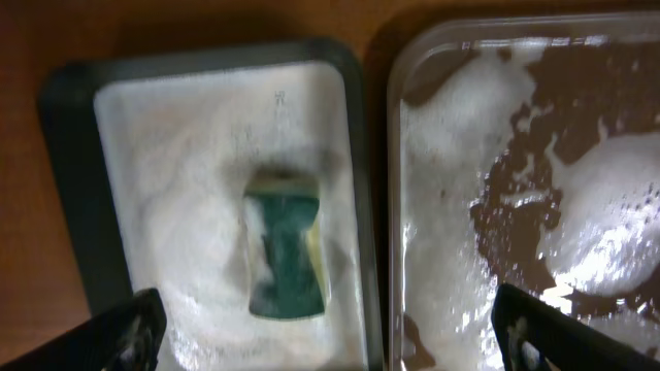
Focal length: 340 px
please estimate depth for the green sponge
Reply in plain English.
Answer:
I'd estimate 21.1 centimetres.
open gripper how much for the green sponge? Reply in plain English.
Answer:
It's about 4.6 centimetres across.
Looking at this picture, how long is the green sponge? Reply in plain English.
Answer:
Roughly 9.6 centimetres.
